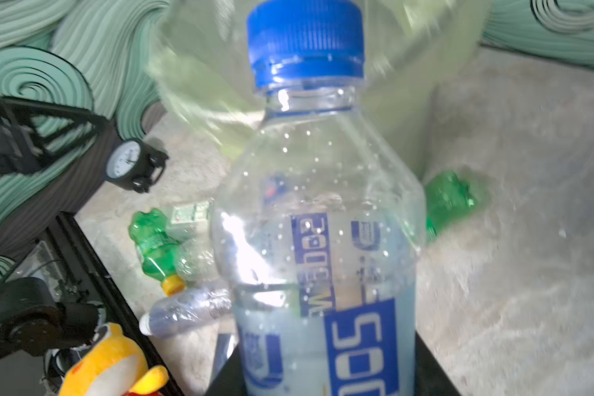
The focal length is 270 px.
Picture a shutter sliding down over the image from the top. Which gets covered first: the black twin-bell alarm clock or the green bottle at column 155, row 245?
the black twin-bell alarm clock
Say the green bottle at column 155, row 245 is blown rightward. Does it drift toward the edge or the middle of the image?
the middle
Is the green bottle at column 155, row 245 neither left of the centre nor in the exact middle of the photo?
no
